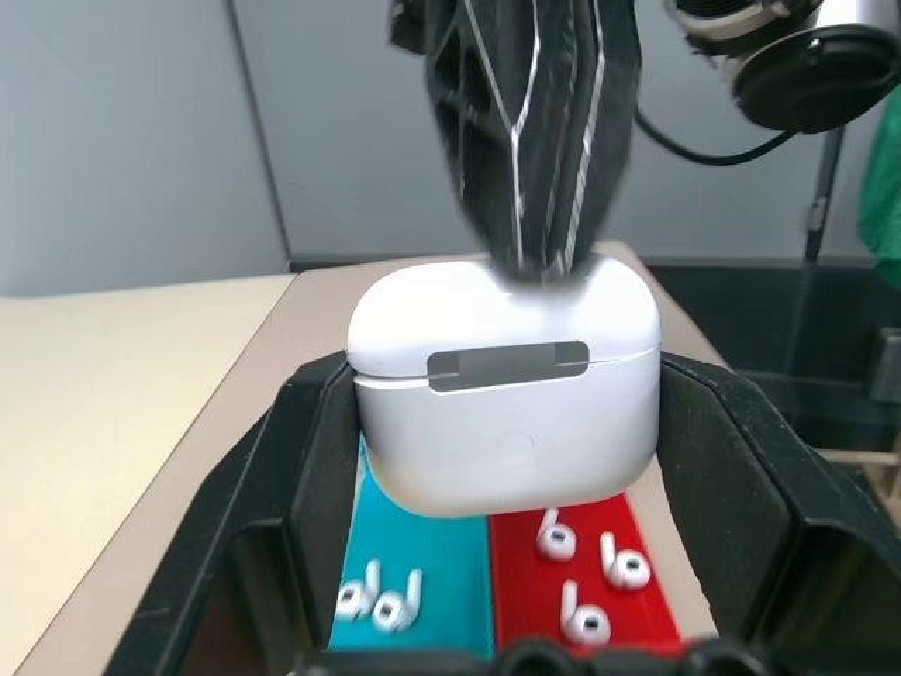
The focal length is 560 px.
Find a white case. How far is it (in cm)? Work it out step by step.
Location: (504, 409)
Edge pixels: (357, 397), (659, 373)
Apparent size = √((659 - 357)² + (397 - 373)²) = 303 px
True size ≈ 4.8 cm
Distance from the camera = focal length × true size / apparent size = 560 × 4.8 / 303 = 8.9 cm
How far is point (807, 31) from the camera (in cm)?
21.6
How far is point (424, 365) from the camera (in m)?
0.084
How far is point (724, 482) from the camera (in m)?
0.070
